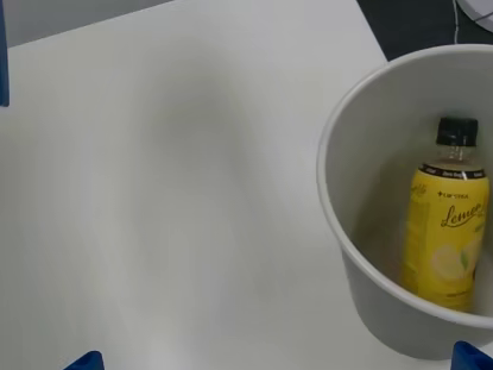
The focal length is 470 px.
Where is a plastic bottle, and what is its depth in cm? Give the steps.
Location: (447, 227)
Edges: (409, 206), (486, 218)
Size in pixels = sqrt((486 - 409)^2 + (218 - 206)^2) = 78 px
Actual size ≈ 6.3 cm
Distance from the camera = focal length * actual size / size in pixels = 470 * 6.3 / 78 = 38.0 cm
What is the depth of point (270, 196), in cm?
57.3
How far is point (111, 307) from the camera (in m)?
0.53
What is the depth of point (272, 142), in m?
0.61
